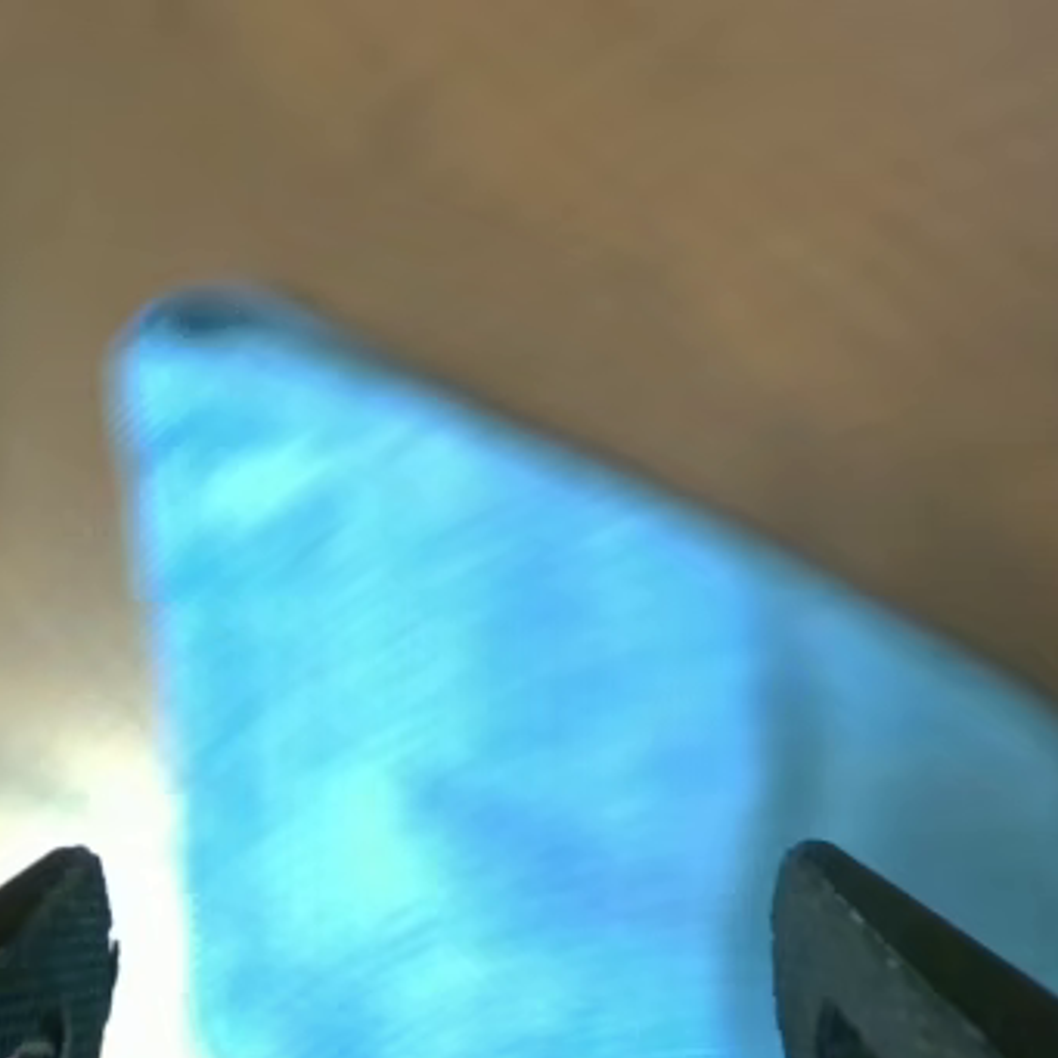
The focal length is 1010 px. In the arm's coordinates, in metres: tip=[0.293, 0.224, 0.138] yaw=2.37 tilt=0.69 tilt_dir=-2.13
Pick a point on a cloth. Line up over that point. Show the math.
Cloth: at (532, 699)
Where the gripper would land: (537, 855)
Error right in the image ≈ 0.000 m
Error up in the image ≈ 0.036 m
Image right, in the arm's axes = (cos(yaw), sin(yaw)) = (cos(2.37), sin(2.37)) = (-0.717, 0.697)
Image up, in the arm's axes = (-sin(yaw), cos(yaw)) = (-0.697, -0.717)
Move = error right × image right + error up × image up = 0.000 × (-0.717, 0.697) + 0.036 × (-0.697, -0.717) = (-0.025, -0.026) m
Target = tip + move = (0.293, 0.224) + (-0.025, -0.026) = (0.268, 0.198) m
Length of the move = √((-0.025)² + (-0.026)²) = 0.036 m
Lined up before moving (within 0.02 m)? 0.036 ≥ 0.02, so no
